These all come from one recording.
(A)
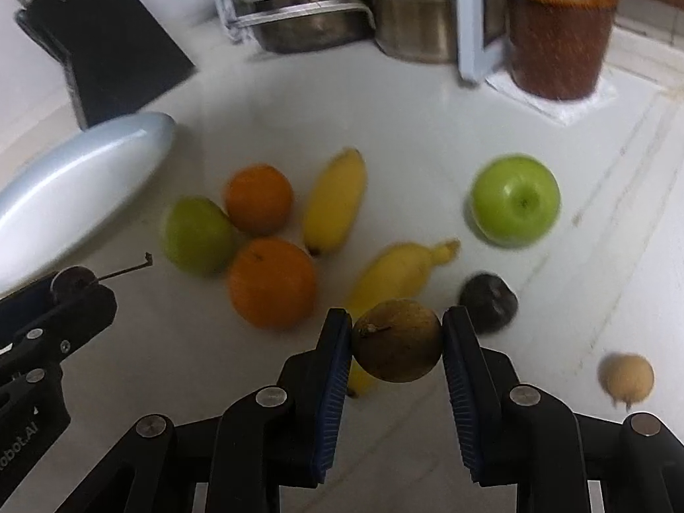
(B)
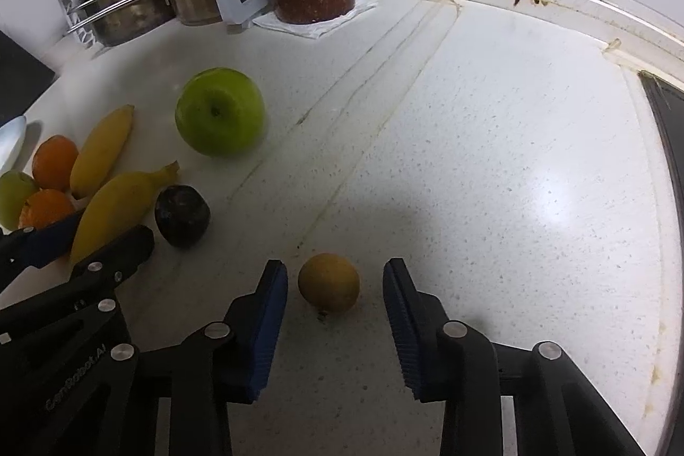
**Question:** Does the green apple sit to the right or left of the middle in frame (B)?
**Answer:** Left

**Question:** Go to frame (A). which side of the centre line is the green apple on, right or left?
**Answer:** Right

